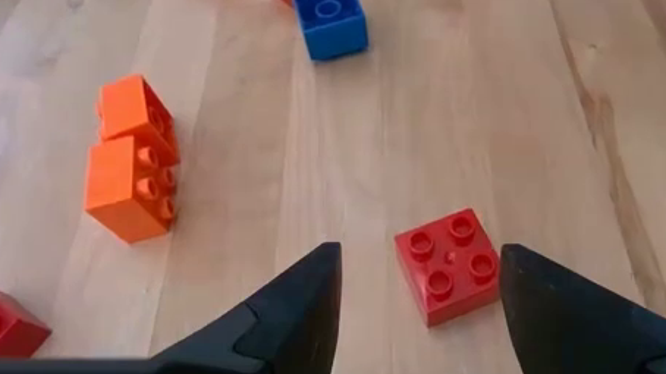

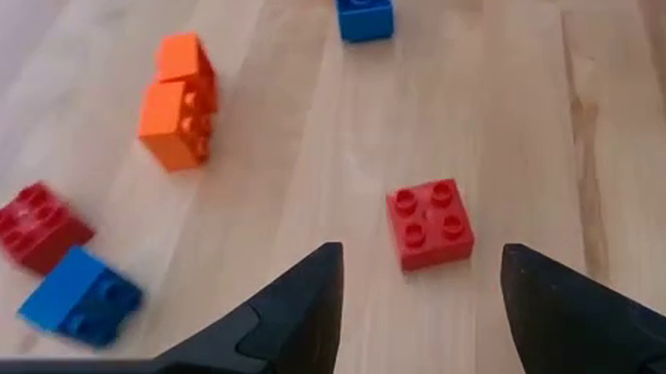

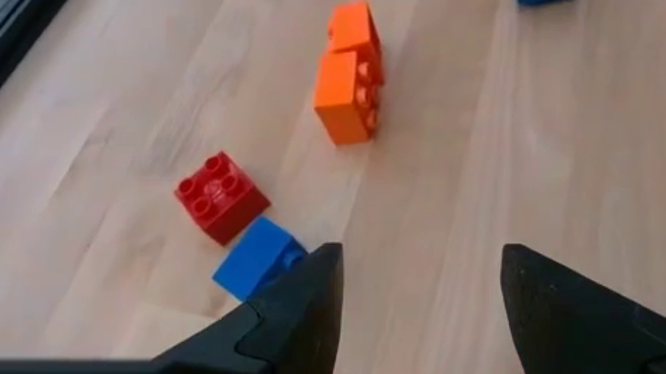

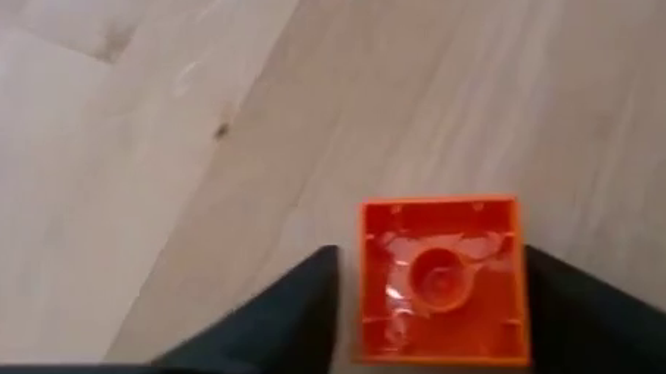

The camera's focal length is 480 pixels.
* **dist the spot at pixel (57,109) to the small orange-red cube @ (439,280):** 12.6 cm.
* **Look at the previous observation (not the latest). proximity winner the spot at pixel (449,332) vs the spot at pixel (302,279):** The spot at pixel (302,279).
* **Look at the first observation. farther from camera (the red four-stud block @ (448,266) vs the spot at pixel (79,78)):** The spot at pixel (79,78).
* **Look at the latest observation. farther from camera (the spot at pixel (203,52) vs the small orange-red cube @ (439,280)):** The spot at pixel (203,52).
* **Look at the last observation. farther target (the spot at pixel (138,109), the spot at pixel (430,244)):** The spot at pixel (138,109).
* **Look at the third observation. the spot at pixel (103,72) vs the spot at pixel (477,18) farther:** The spot at pixel (103,72).
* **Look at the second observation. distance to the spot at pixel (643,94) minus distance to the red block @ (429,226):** 3.8 cm.
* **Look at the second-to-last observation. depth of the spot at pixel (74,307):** 24.7 cm.
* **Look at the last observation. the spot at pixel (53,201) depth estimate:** 14.1 cm.
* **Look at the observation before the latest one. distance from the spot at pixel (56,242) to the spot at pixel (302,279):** 23.8 cm.
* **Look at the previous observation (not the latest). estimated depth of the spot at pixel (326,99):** 22.1 cm.
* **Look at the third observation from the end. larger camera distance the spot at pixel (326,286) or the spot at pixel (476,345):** The spot at pixel (476,345).
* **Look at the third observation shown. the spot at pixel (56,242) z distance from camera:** 27.4 cm.
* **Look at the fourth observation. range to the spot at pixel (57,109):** 15.0 cm.
